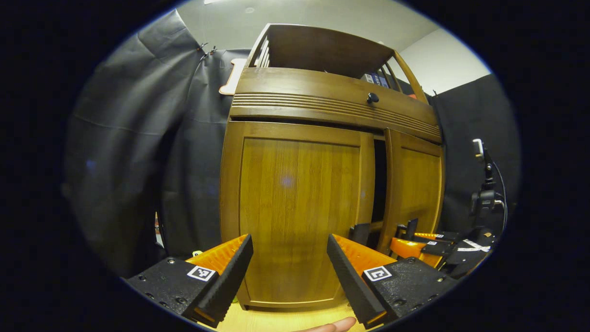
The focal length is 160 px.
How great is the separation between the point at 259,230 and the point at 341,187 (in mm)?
155

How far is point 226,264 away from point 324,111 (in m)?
0.277

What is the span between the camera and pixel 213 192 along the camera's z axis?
58.1cm

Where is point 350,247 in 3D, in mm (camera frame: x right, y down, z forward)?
(49, 81, 112)

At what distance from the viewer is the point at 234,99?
242mm

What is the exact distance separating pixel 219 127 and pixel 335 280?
739mm

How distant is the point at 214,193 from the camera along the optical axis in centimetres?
58.2

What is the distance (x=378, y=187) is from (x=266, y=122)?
0.239 m

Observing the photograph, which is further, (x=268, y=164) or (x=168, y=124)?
(x=168, y=124)

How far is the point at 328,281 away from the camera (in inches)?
8.99

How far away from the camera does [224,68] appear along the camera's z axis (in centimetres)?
61.7

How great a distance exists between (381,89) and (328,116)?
0.187m

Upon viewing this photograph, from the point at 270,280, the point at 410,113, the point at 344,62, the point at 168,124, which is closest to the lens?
the point at 270,280

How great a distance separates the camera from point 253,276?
21.4cm

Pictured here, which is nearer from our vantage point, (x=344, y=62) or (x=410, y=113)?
(x=410, y=113)

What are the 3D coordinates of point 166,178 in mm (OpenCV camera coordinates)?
(-507, 57, 451)

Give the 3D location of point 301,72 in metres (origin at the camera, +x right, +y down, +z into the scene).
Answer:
(0.015, -0.226, 0.272)

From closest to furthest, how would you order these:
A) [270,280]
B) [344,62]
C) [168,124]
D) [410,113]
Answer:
[270,280] → [410,113] → [168,124] → [344,62]

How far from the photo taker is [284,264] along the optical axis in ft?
0.729

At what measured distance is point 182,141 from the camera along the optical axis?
1.713 ft

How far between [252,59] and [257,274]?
548mm

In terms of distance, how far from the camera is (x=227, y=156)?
224 millimetres

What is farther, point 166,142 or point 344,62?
point 344,62
